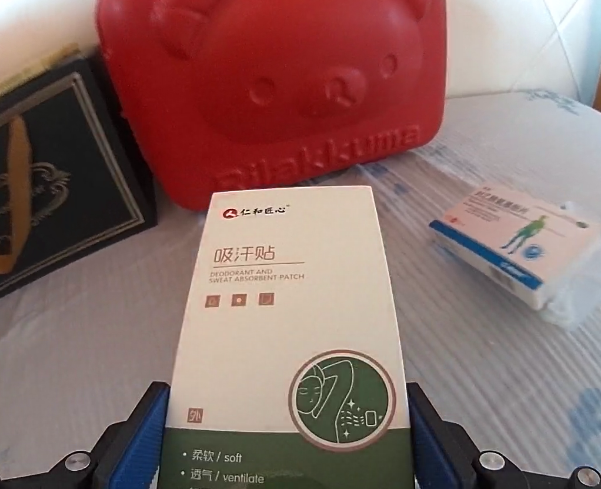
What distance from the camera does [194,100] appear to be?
0.237 meters

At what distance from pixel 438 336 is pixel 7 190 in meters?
0.360

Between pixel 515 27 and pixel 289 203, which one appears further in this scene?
pixel 515 27

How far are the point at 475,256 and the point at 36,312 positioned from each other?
1.221 feet

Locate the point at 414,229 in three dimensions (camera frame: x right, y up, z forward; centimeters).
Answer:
(9.6, 1.4, 29.6)

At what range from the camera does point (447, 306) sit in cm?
23.8

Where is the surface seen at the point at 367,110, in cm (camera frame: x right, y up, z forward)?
(5.7, 11.5, 29.1)

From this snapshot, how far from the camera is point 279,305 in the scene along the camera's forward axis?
0.125m

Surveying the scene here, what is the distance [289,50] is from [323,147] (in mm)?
96

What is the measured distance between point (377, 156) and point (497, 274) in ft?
0.599

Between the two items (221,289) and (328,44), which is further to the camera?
(328,44)

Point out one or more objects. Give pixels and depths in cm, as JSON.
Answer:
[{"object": "green-and-white patch box", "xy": [288, 360], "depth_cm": 11.0}]

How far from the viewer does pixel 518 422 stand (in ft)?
0.562

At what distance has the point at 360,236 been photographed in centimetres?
14.6

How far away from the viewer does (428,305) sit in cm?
24.0

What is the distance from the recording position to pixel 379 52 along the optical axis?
25.5 cm

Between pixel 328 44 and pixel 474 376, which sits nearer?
pixel 474 376

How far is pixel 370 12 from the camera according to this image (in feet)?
0.769
